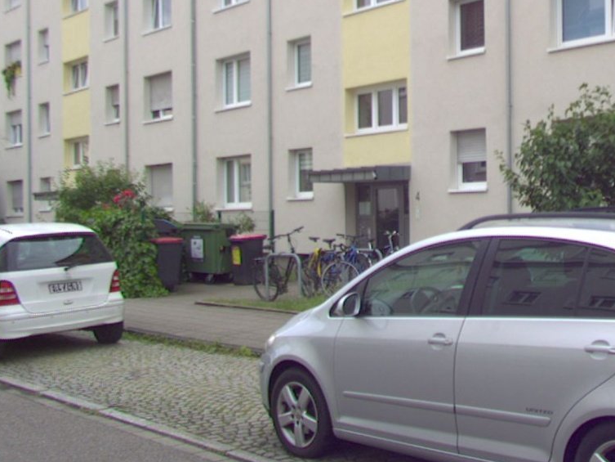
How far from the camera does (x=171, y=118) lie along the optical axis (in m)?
25.9

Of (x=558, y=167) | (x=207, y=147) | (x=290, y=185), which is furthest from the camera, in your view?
(x=207, y=147)

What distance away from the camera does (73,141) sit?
31.9 m

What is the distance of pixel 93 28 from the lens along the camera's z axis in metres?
30.1

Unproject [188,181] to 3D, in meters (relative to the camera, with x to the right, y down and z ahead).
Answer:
(-3.37, -1.43, 25.19)

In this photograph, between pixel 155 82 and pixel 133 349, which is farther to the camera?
pixel 155 82

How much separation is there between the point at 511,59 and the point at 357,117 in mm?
5104

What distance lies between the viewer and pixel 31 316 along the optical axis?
10.6 m

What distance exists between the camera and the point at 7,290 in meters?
10.5

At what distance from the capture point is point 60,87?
3244 centimetres

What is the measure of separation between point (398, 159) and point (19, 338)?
9563 mm

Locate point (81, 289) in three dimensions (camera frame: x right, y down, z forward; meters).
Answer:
(-2.73, 0.69, 11.04)

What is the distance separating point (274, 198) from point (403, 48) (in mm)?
5785

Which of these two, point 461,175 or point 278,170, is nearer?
point 461,175

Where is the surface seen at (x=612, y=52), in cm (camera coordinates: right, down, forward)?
(530, -305, 1353)

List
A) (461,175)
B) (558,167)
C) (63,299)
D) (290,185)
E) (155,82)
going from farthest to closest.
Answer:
1. (155,82)
2. (290,185)
3. (461,175)
4. (63,299)
5. (558,167)

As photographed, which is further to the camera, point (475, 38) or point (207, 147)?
point (207, 147)

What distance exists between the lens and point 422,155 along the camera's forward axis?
17383mm

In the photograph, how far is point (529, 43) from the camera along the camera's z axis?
15.0m

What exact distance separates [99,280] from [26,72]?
2599cm

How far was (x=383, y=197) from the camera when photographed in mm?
20279

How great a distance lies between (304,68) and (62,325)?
12.0 m

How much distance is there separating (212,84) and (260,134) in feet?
9.06
